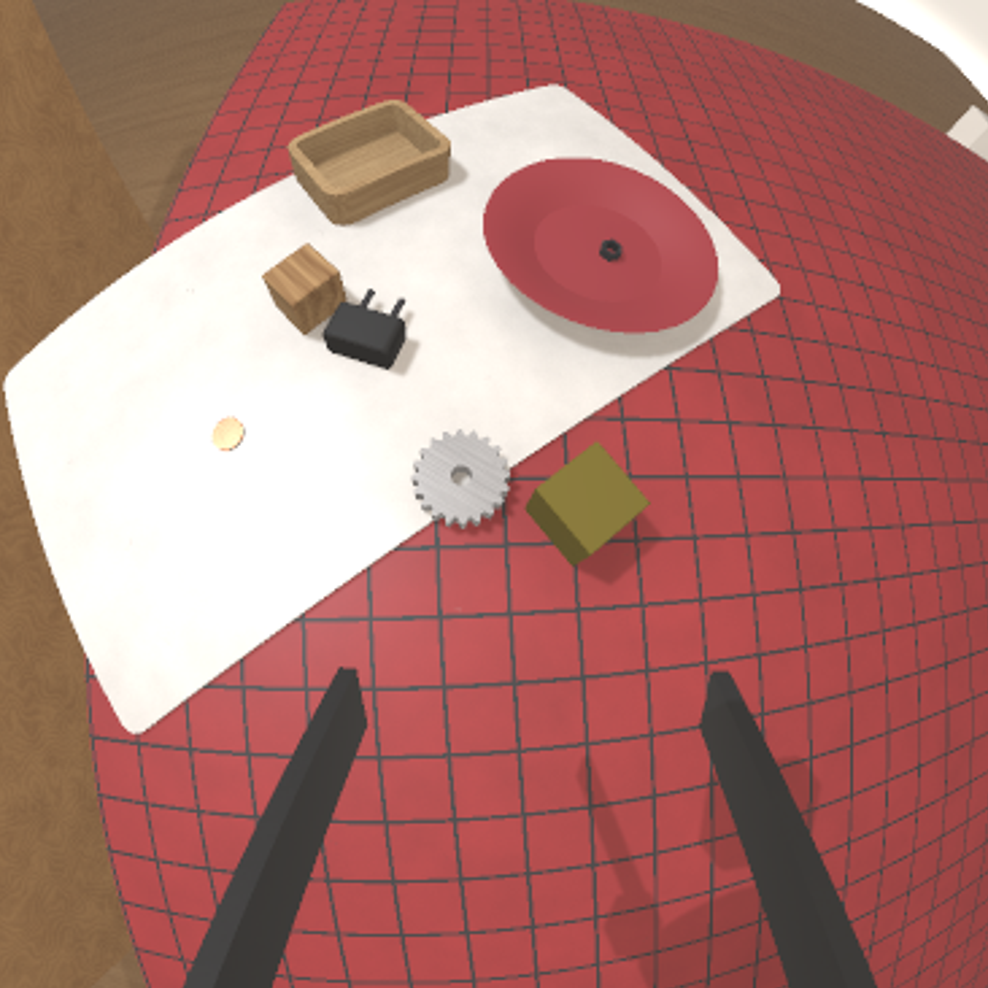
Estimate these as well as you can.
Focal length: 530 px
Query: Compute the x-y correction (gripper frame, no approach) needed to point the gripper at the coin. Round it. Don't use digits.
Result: left by six inches, up by one inch
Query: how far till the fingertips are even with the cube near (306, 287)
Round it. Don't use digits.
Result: seven inches
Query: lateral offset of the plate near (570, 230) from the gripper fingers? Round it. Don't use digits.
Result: right by one inch
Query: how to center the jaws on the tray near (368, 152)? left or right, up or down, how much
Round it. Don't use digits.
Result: left by five inches, up by eight inches
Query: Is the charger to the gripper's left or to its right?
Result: left
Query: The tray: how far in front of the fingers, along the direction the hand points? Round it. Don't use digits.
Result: twelve inches
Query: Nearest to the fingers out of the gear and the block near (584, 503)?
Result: the block
